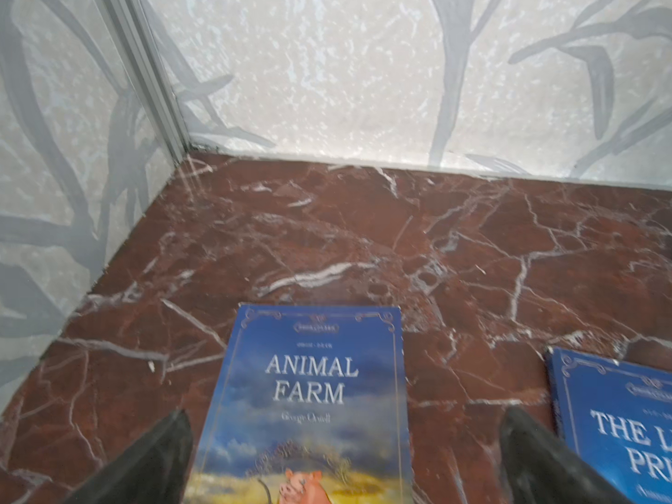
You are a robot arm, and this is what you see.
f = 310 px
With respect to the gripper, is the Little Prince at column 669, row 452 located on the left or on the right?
The Little Prince at column 669, row 452? right.
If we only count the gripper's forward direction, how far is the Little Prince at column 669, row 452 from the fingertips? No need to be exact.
Estimated 7 cm.
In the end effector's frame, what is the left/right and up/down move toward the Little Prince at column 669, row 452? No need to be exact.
It's 23 cm right and 13 cm down.
